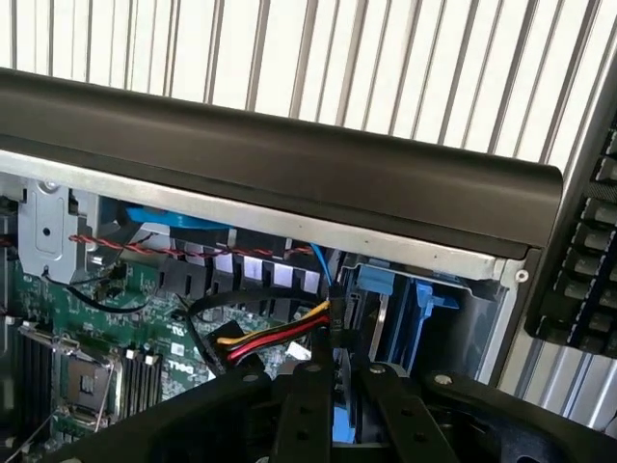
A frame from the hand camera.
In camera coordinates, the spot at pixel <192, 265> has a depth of twenty-six centimetres.
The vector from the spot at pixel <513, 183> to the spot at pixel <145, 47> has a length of thirty-three centimetres.
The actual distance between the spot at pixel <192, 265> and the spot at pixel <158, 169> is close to ten centimetres.
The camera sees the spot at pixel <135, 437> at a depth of seven centimetres.
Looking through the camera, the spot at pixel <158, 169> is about seventeen centimetres away.
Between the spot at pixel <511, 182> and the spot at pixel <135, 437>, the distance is fifteen centimetres.
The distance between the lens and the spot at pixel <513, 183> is fourteen centimetres.
